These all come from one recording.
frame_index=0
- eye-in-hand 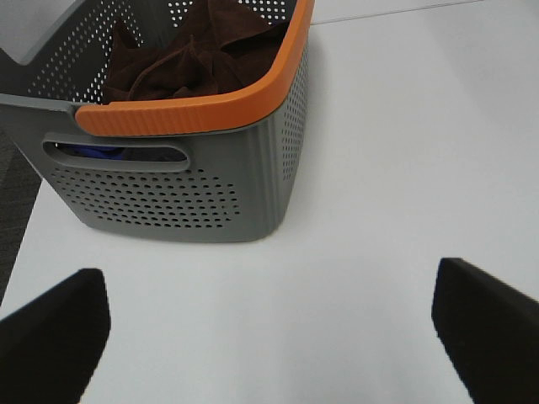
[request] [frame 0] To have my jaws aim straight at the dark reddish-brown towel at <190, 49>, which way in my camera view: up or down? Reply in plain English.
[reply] I'd say up.
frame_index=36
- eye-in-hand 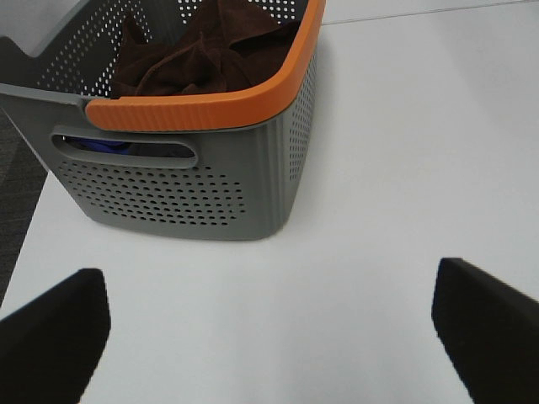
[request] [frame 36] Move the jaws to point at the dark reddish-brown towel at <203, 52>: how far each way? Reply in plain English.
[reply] The move is 62 millimetres to the left and 46 millimetres up.
